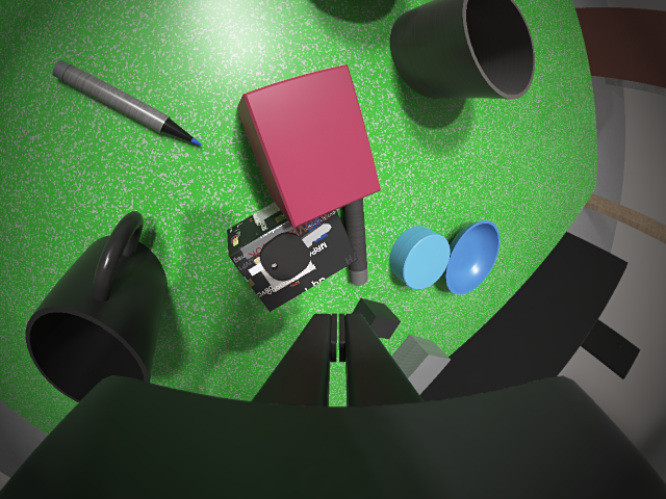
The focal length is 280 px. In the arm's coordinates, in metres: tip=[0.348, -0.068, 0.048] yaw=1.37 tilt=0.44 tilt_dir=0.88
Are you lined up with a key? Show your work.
Key: pixel (289, 253)
Going straight down, the gripper lands at: (294, 252)
Gap right in the image ≈ -0.003 m
Gap up in the image ≈ -0.001 m
Image right, in the arm's axes = (cos(yaw), sin(yaw)) = (cos(1.37), sin(1.37)) = (0.199, 0.980)
Image up, in the arm's axes = (-sin(yaw), cos(yaw)) = (-0.980, 0.199)
Move = gap right × image right + gap up × image up = -0.003 × (0.199, 0.980) + (-0.001) × (-0.980, 0.199) = (0.000, -0.003) m
Target = tip + move = (0.348, -0.068) + (0.000, -0.003) = (0.348, -0.071) m
Length of the move = √(0.000² + (-0.003)²) = 0.003 m
Lined up (within 0.02 m)? 0.003 < 0.02, so yes
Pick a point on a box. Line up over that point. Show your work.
Box: pixel (271, 226)
Going straight down, the gripper lands at: (294, 252)
Gap right in the image ≈ -0.011 m
Gap up in the image ≈ 0.013 m
Image right, in the arm's axes = (cos(yaw), sin(yaw)) = (cos(1.37), sin(1.37)) = (0.199, 0.980)
Image up, in the arm's axes = (-sin(yaw), cos(yaw)) = (-0.980, 0.199)
Move = gap right × image right + gap up × image up = -0.011 × (0.199, 0.980) + 0.013 × (-0.980, 0.199) = (-0.015, -0.008) m
Target = tip + move = (0.348, -0.068) + (-0.015, -0.008) = (0.333, -0.076) m
Length of the move = √((-0.015)² + (-0.008)²) = 0.017 m
Lined up before the move (within 0.02 m)? 0.017 < 0.02, so yes
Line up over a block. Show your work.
Block: pixel (310, 142)
Going straight down, the gripper lands at: (294, 252)
Gap right in the image ≈ 0.006 m
Gap up in the image ≈ 0.061 m
Image right, in the arm's axes = (cos(yaw), sin(yaw)) = (cos(1.37), sin(1.37)) = (0.199, 0.980)
Image up, in the arm's axes = (-sin(yaw), cos(yaw)) = (-0.980, 0.199)
Move = gap right × image right + gap up × image up = 0.006 × (0.199, 0.980) + 0.061 × (-0.980, 0.199) = (-0.059, 0.018) m
Target = tip + move = (0.348, -0.068) + (-0.059, 0.018) = (0.289, -0.050) m
Length of the move = √((-0.059)² + 0.018²) = 0.062 m
Lined up before the move (within 0.02 m)? 0.062 ≥ 0.02, so no
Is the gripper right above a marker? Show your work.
Marker: pixel (120, 100)
Going straight down, the gripper lands at: (294, 252)
Gap right in the image ≈ -0.098 m
Gap up in the image ≈ 0.101 m
Image right, in the arm's axes = (cos(yaw), sin(yaw)) = (cos(1.37), sin(1.37)) = (0.199, 0.980)
Image up, in the arm's axes = (-sin(yaw), cos(yaw)) = (-0.980, 0.199)
Move = gap right × image right + gap up × image up = -0.098 × (0.199, 0.980) + 0.101 × (-0.980, 0.199) = (-0.118, -0.076) m
Target = tip + move = (0.348, -0.068) + (-0.118, -0.076) = (0.230, -0.144) m
Length of the move = √((-0.118)² + (-0.076)²) = 0.140 m
Lined up (within 0.02 m)? 0.140 ≥ 0.02, so no
